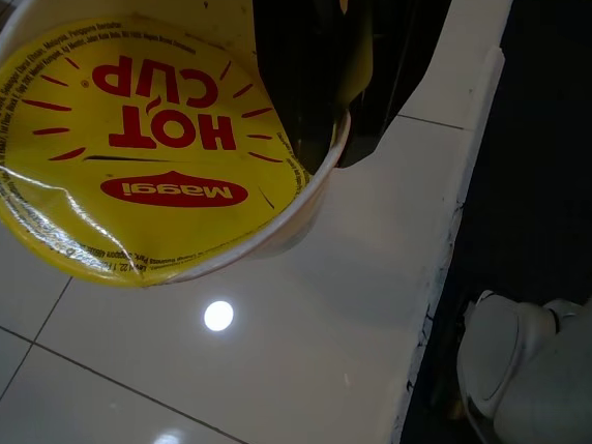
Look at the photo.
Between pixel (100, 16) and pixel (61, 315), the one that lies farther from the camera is pixel (61, 315).
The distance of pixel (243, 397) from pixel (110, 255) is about 59.9 centimeters.
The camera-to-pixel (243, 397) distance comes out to 62.4 centimeters.
